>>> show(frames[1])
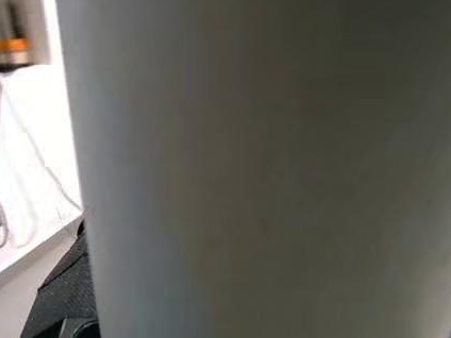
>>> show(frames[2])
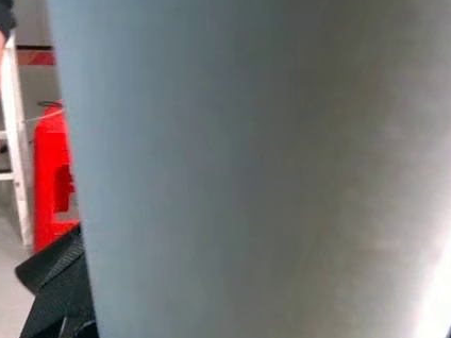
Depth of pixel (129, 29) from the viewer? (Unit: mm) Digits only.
42
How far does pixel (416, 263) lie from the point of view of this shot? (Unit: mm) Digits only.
54
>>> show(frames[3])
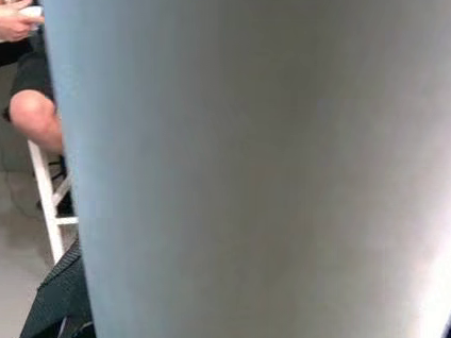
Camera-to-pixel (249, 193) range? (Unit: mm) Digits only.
45
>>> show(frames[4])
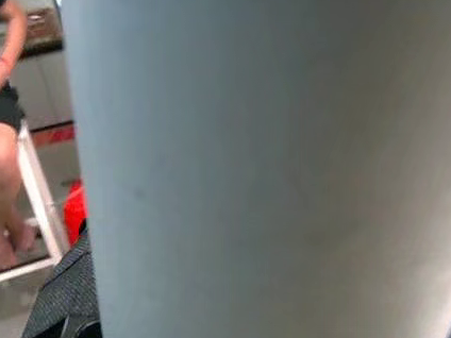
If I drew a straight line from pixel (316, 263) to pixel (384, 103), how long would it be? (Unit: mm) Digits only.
18
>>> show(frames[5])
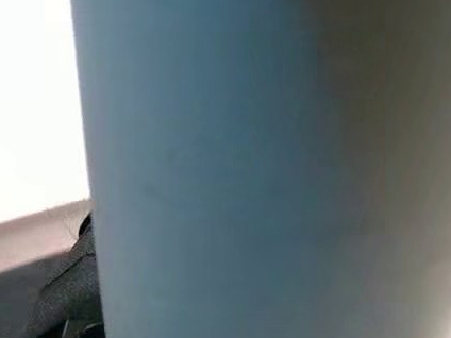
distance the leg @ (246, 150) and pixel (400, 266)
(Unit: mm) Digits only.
23
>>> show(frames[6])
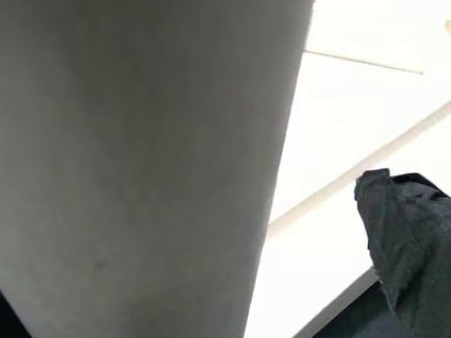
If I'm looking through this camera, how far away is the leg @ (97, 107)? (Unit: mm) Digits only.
37
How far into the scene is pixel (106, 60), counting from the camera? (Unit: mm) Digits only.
35
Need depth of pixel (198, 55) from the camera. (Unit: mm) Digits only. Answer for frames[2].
41
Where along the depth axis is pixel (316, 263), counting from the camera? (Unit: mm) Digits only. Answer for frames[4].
48
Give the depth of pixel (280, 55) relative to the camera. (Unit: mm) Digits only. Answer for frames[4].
38
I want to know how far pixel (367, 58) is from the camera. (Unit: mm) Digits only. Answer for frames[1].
40
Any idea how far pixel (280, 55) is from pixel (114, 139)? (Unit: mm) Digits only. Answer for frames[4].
20
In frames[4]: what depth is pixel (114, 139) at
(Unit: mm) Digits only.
46
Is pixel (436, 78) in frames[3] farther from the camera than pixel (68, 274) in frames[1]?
No
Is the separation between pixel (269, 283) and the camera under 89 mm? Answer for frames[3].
Yes
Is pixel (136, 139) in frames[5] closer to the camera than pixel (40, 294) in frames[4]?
Yes
